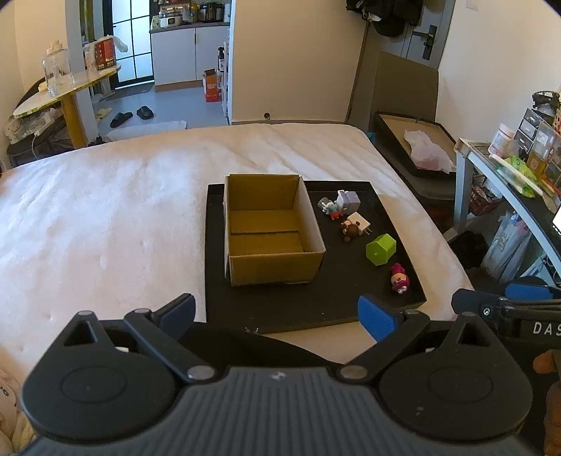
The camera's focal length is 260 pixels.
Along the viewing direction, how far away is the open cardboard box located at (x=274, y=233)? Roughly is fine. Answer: around 541 millimeters
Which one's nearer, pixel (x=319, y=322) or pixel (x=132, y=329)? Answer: pixel (x=132, y=329)
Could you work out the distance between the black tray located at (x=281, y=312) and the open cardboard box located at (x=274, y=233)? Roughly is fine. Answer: around 171 millimeters
